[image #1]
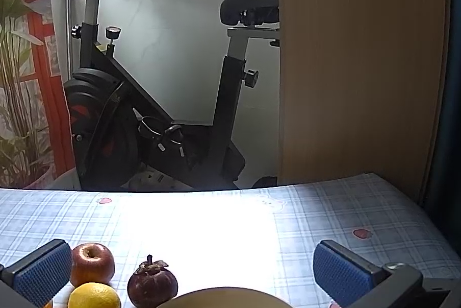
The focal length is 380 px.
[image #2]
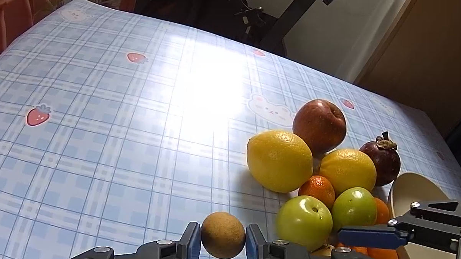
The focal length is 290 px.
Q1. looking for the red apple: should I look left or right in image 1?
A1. left

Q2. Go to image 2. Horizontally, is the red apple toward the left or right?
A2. right

